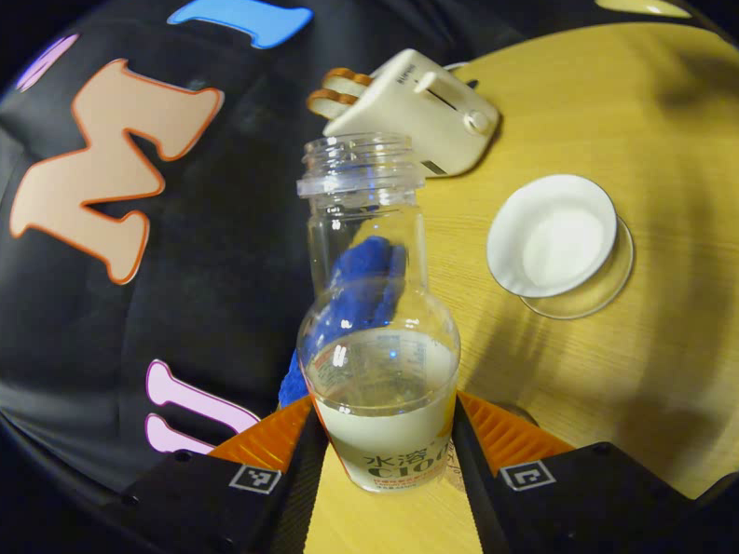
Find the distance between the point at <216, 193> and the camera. 0.397 meters
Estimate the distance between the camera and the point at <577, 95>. 0.217 meters
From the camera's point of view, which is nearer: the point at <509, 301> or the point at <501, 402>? The point at <501, 402>
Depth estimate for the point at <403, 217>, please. 0.084 meters
